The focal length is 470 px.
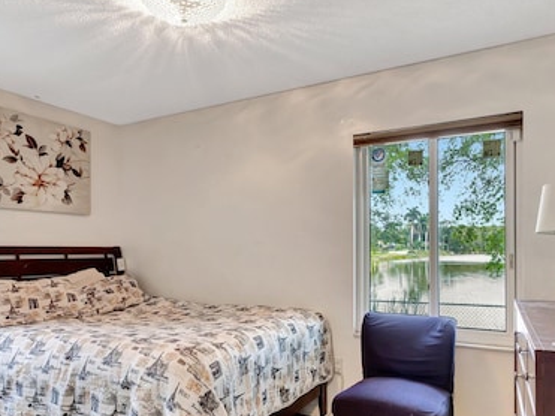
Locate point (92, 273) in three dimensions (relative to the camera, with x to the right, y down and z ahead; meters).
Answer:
(-1.49, 0.53, 3.67)

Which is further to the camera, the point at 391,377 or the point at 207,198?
the point at 207,198

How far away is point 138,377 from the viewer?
6.56ft

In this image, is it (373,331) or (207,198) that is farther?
(207,198)

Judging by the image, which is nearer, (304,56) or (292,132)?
(304,56)

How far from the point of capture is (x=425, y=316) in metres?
2.92

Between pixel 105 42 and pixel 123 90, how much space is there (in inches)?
32.3

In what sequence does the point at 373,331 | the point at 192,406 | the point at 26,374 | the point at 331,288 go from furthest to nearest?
1. the point at 331,288
2. the point at 373,331
3. the point at 26,374
4. the point at 192,406

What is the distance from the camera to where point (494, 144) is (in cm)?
301

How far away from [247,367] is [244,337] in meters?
0.17

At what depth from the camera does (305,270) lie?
348 centimetres

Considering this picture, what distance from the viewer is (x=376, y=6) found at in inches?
96.2

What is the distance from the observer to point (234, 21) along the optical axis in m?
2.55

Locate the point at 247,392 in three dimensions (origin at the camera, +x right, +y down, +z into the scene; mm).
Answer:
(-159, 965, 2361)

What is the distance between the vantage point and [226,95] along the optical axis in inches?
147

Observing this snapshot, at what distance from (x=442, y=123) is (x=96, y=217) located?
9.63 feet

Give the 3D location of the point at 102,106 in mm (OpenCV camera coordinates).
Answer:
(-1459, -828, 3925)

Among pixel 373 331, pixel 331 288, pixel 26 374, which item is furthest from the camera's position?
pixel 331 288

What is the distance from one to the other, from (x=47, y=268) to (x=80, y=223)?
55cm

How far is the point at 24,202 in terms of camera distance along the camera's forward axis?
139 inches

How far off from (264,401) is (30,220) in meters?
2.36

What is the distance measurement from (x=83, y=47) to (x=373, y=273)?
7.78 ft

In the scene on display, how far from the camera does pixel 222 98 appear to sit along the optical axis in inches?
149
